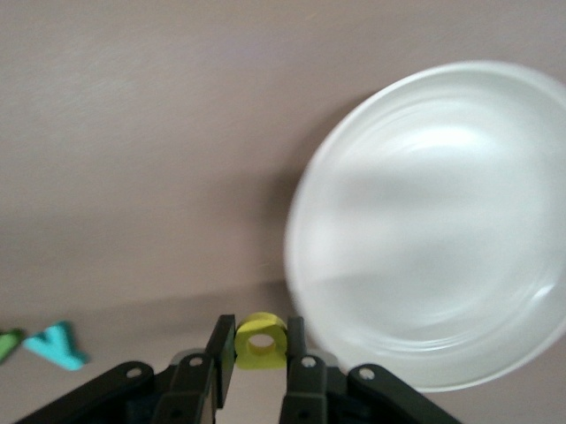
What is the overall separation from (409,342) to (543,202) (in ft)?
0.41

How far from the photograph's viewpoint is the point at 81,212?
7.94 inches

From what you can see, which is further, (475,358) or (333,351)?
(475,358)

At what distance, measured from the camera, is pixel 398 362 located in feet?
0.74

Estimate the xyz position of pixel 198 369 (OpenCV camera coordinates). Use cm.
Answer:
(-2.9, 5.2, 11.4)

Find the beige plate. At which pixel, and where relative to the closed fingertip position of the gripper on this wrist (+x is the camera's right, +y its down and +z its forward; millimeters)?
(459,177), offset (119, -82, 48)

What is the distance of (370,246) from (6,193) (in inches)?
8.58

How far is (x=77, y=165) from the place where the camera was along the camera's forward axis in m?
0.20

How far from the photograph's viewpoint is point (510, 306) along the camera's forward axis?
23.0 centimetres

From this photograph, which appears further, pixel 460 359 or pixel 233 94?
pixel 460 359

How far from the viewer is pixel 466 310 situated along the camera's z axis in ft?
0.76

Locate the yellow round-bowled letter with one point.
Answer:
[261,339]

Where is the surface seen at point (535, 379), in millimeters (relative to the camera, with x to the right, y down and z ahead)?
(188, 125, 254)

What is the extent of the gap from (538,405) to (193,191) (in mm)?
301

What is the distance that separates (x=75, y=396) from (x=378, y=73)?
205mm

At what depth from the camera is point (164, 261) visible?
212mm

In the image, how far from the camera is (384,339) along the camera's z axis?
22.7cm

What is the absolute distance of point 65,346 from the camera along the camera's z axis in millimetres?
211
